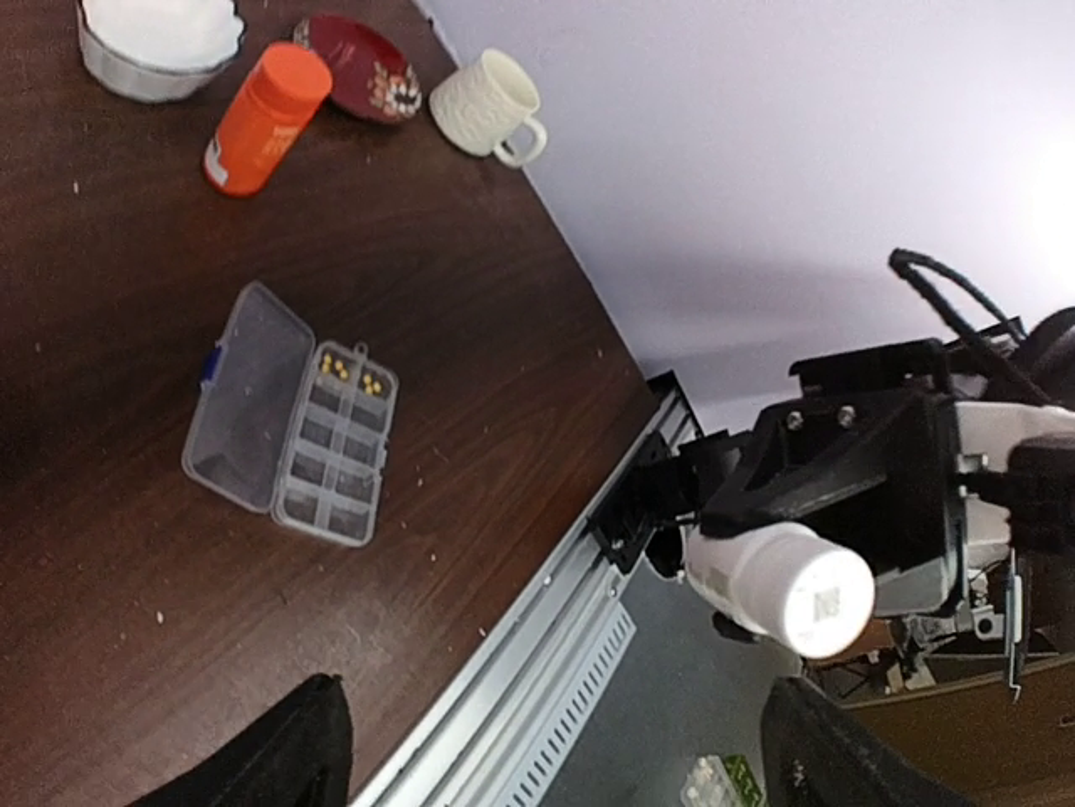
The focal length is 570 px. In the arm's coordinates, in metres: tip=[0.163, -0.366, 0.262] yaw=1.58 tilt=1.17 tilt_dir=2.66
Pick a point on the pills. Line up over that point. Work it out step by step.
Pills: at (343, 372)
Where the gripper would land: (203, 677)
Gap right in the picture: about 0.043 m
Gap up in the picture: about 0.208 m
Picture right, in the arm's axes = (cos(yaw), sin(yaw)) = (cos(1.58), sin(1.58)) = (-0.009, 1.000)
Picture up, in the arm's axes = (-sin(yaw), cos(yaw)) = (-1.000, -0.009)
Move = gap right * picture right + gap up * picture up = 0.043 * (-0.009, 1.000) + 0.208 * (-1.000, -0.009) = (-0.208, 0.041) m
Target = tip + move = (0.163, -0.366) + (-0.208, 0.041) = (-0.045, -0.325) m
Distance to move = sqrt((-0.208)^2 + 0.041^2) = 0.212 m
Lined up before moving (within 0.02 m)? 0.212 >= 0.02, so no
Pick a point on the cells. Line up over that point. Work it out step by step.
Cells: at (335, 448)
Where the gripper would land: (203, 677)
Gap right in the picture: about 0.048 m
Gap up in the picture: about 0.153 m
Picture right, in the arm's axes = (cos(yaw), sin(yaw)) = (cos(1.58), sin(1.58)) = (-0.009, 1.000)
Picture up, in the arm's axes = (-sin(yaw), cos(yaw)) = (-1.000, -0.009)
Move = gap right * picture right + gap up * picture up = 0.048 * (-0.009, 1.000) + 0.153 * (-1.000, -0.009) = (-0.153, 0.047) m
Target = tip + move = (0.163, -0.366) + (-0.153, 0.047) = (0.010, -0.319) m
Distance to move = sqrt((-0.153)^2 + 0.047^2) = 0.160 m
Lined up before moving (within 0.02 m)? 0.160 >= 0.02, so no
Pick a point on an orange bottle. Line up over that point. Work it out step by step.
Orange bottle: at (266, 116)
Where the gripper would land: (203, 677)
Gap right in the picture: about -0.088 m (measured parallel to the ground, though from here the point appears right of the landing spot)
Gap up in the picture: about 0.306 m
Picture right, in the arm's axes = (cos(yaw), sin(yaw)) = (cos(1.58), sin(1.58)) = (-0.009, 1.000)
Picture up, in the arm's axes = (-sin(yaw), cos(yaw)) = (-1.000, -0.009)
Move = gap right * picture right + gap up * picture up = -0.088 * (-0.009, 1.000) + 0.306 * (-1.000, -0.009) = (-0.305, -0.091) m
Target = tip + move = (0.163, -0.366) + (-0.305, -0.091) = (-0.142, -0.457) m
Distance to move = sqrt((-0.305)^2 + (-0.091)^2) = 0.318 m
Lined up before moving (within 0.02 m)? 0.318 >= 0.02, so no
